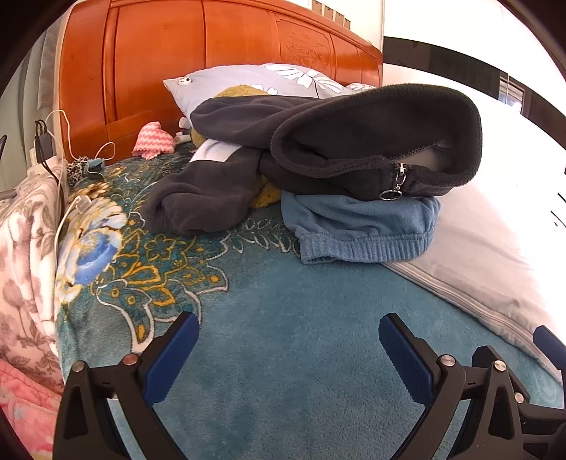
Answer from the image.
Input: So how far away from us is point (162, 415) in this picture? (in centimeters) Just the number.
Output: 8.3
Input: Please report the distance between the lens and the teal floral blanket seen at (248, 318). (in centimeters) Just the number.
Output: 14.4
Input: How far is the blue knit garment seen at (361, 226) from where the picture was taken? (in centimeters) Just the number.
Output: 19.1
Input: Checking: how far is the dark grey fleece jacket seen at (354, 138) from my camera right now? (in centimeters) Just the number.
Output: 14.1
Input: Find the distance between the dark grey fleece jacket seen at (354, 138) and the teal floral blanket seen at (248, 318). (in centimeters) Just the number.
Output: 15.1
Input: how far apart the blue knit garment seen at (361, 226) and point (406, 184)
(in centimeters) Just the number.
Output: 5.9
